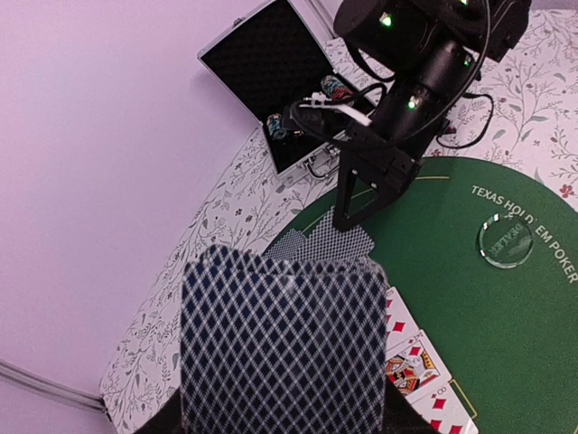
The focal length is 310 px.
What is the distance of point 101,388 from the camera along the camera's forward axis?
52.2 centimetres

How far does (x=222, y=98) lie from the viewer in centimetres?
66.2

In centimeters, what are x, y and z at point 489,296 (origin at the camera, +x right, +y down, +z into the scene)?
(19.5, 8.0, 24.6)

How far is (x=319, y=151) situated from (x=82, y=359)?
643 millimetres

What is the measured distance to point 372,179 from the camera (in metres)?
0.256

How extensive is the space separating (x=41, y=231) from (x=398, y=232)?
0.592m

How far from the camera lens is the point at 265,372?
0.209 ft

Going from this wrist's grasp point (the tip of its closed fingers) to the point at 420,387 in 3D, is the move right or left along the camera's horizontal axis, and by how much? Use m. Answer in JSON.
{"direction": "right", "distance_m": 0.124}

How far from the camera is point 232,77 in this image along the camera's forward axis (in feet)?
1.832

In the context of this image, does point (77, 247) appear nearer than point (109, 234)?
Yes

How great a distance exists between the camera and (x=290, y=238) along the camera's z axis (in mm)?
444

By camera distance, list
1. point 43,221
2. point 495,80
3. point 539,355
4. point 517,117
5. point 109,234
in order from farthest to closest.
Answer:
point 109,234, point 43,221, point 495,80, point 517,117, point 539,355

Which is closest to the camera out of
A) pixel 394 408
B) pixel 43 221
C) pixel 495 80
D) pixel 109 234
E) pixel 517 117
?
pixel 394 408

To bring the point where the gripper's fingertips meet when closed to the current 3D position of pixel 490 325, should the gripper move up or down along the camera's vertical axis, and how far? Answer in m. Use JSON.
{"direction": "down", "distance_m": 0.053}

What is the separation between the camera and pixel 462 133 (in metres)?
0.370

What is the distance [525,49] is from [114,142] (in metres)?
0.772

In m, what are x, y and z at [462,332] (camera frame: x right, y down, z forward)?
(0.167, 0.113, 0.244)

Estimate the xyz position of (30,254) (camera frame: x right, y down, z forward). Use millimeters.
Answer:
(-474, 77, 430)

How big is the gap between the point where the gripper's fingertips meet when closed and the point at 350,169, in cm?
20.6

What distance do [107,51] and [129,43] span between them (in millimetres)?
49

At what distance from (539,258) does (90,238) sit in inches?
27.07

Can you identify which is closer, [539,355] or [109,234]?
[539,355]

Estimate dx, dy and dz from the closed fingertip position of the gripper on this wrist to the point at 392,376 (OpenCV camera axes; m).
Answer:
(0.102, 0.106, 0.164)

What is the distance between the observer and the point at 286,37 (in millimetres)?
525

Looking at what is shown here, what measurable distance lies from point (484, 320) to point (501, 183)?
162mm

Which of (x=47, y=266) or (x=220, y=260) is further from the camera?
(x=47, y=266)

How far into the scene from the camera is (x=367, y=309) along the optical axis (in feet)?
0.218
